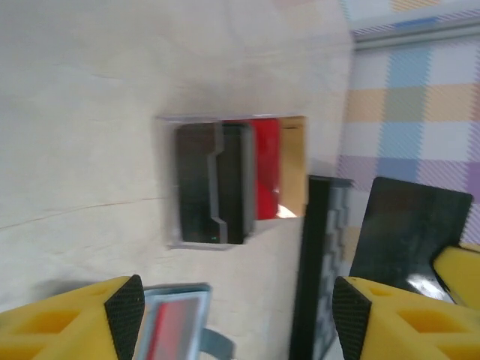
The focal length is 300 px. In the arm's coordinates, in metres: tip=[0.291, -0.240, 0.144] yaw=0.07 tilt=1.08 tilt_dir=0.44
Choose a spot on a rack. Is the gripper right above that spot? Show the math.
Rack: at (224, 180)
Spot straight below the gripper: (32, 234)
Gap right in the image ~ 0.108 m
Gap up in the image ~ 0.020 m
Image right, in the arm's axes = (cos(yaw), sin(yaw)) = (cos(0.07), sin(0.07)) = (0.998, 0.070)
Image up, in the arm's axes = (-sin(yaw), cos(yaw)) = (-0.070, 0.998)
Move = gap right * image right + gap up * image up = 0.108 * (0.998, 0.070) + 0.020 * (-0.070, 0.998) = (0.106, 0.028) m
Target = tip + move = (0.291, -0.240) + (0.106, 0.028) = (0.397, -0.212) m
Length of the move = sqrt(0.106**2 + 0.028**2) = 0.110 m
Lined up (within 0.02 m)? 0.110 >= 0.02, so no
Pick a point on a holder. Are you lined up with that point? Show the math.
Holder: at (175, 330)
Spot straight below the gripper: (32, 234)
Gap right in the image ~ 0.096 m
Gap up in the image ~ -0.108 m
Image right, in the arm's axes = (cos(yaw), sin(yaw)) = (cos(0.07), sin(0.07)) = (0.998, 0.070)
Image up, in the arm's axes = (-sin(yaw), cos(yaw)) = (-0.070, 0.998)
Move = gap right * image right + gap up * image up = 0.096 * (0.998, 0.070) + (-0.108) * (-0.070, 0.998) = (0.103, -0.101) m
Target = tip + move = (0.291, -0.240) + (0.103, -0.101) = (0.394, -0.341) m
Length of the move = sqrt(0.103**2 + (-0.101)**2) = 0.144 m
Lined up (within 0.02 m)? 0.144 >= 0.02, so no
